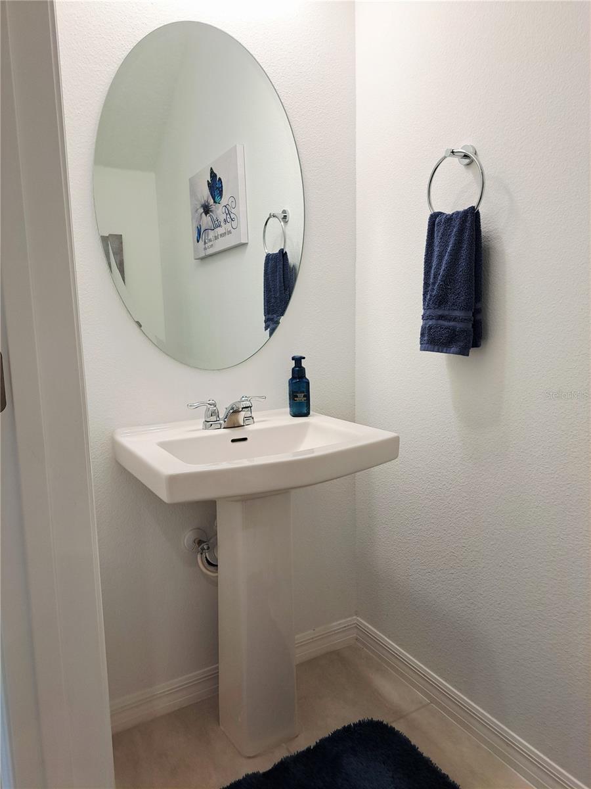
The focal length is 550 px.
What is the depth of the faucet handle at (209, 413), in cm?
144.2
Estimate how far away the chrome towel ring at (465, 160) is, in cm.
133.5
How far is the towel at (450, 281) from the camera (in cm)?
137.5
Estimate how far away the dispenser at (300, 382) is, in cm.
161.5
